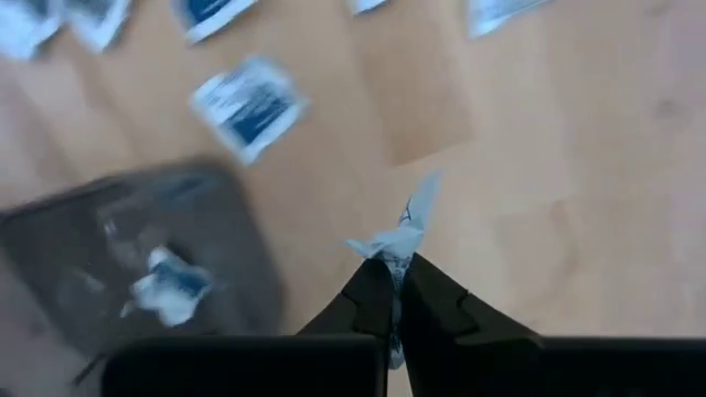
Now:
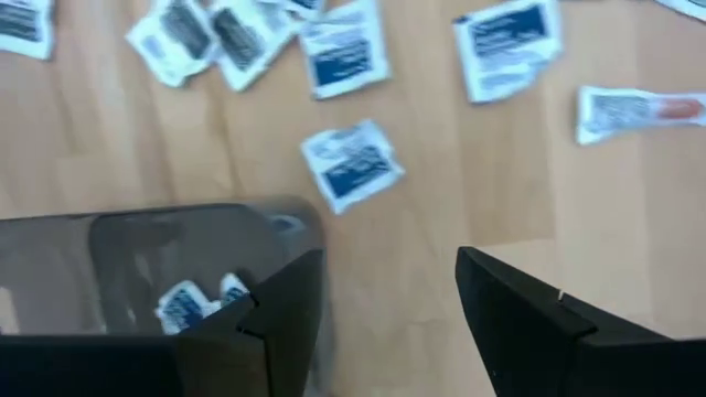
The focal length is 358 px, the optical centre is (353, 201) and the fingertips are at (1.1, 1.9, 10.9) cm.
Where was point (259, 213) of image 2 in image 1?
[166, 179]
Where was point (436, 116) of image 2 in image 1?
[324, 34]
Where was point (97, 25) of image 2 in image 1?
out of view
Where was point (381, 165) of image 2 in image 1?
[282, 101]
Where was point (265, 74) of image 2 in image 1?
[128, 23]
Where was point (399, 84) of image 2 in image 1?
[275, 6]
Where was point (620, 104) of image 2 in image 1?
out of view
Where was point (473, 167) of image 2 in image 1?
[376, 82]
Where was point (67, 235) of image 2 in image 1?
out of view
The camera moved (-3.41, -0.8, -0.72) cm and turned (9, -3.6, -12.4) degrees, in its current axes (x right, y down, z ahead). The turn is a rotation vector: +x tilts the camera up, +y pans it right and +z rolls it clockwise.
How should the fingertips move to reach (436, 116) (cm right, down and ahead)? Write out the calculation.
In image 1: (324, 34)
Lens distortion: small
Corrected for the turn = (324, 34) rotated by (-9, 3.6, 12.4) degrees = (376, 98)
Parallax in x = 376 - 436 = -60 px
Pixels from centre = 376 - 353 = 23 px
Depth = (focal length * move right - pixels from centre * move ahead) / parallax = (358 * (-3.41) - 23 * (-0.72)) / (-60) = (-1220.78 - (-16.56)) / (-60) = -1204.22 / (-60) = 20.1 cm
Right of the camera = (x - centre x) * depth / focal length = (436 - 353) * 20.1 / 358 = 4.7 cm
Down from the camera = (y - centre y) * depth / focal length = (116 - 201) * 20.1 / 358 = -4.8 cm
Offset = (right, down, depth) - fingertips = (4.7, -4.8, 20.1) - (1.1, 1.9, 10.9) = (3.6, -6.7, 9.2) cm
Between the fingers? no
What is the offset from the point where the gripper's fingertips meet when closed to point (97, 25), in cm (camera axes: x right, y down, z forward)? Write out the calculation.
In image 1: out of view, so can't triangulate
Depth ≈ 23.2 cm
Right of the camera ≈ -16.8 cm
Down from the camera ≈ -11.6 cm
Offset = (right, down, depth) - fingertips = (-16.8, -11.6, 23.2) - (1.1, 1.9, 10.9) = (-17.9, -13.5, 12.3) cm
Between the fingers? no
